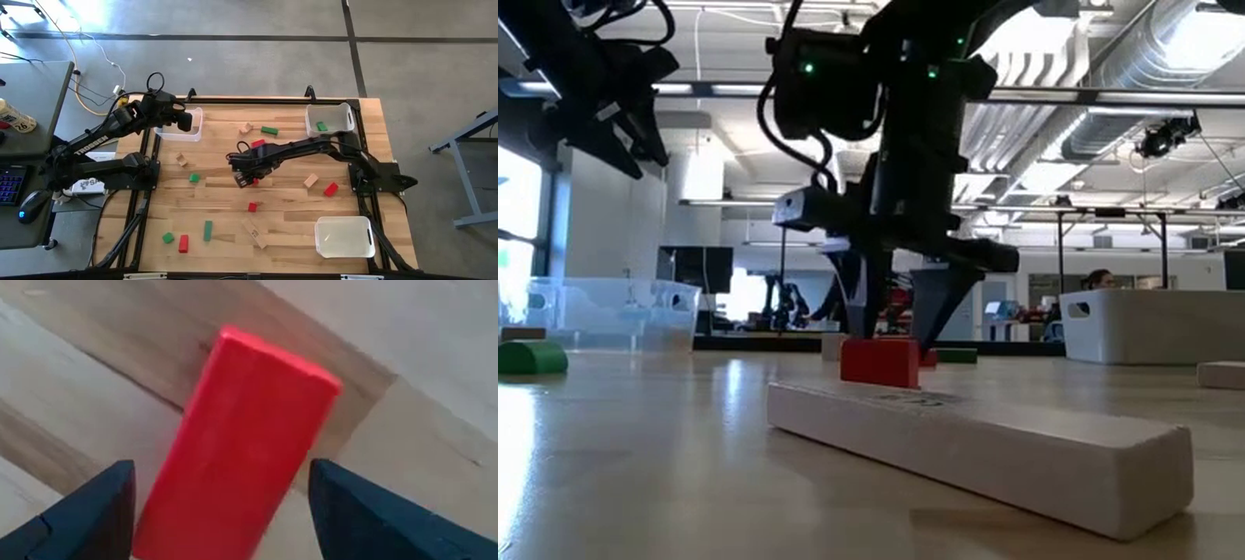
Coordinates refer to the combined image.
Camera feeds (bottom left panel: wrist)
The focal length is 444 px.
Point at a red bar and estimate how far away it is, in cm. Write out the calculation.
Position in the image: (238, 455)
Endpoints: (175, 437), (288, 489)
Apparent size = sqrt((288 - 175)^2 + (489 - 437)^2) = 124 px
Physical size ≈ 2.9 cm
Distance from the camera = focal length * physical size / apparent size = 444 * 2.9 / 124 = 10.4 cm
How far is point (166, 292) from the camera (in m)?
0.125
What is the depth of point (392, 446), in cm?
12.7
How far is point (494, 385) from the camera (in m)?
0.121
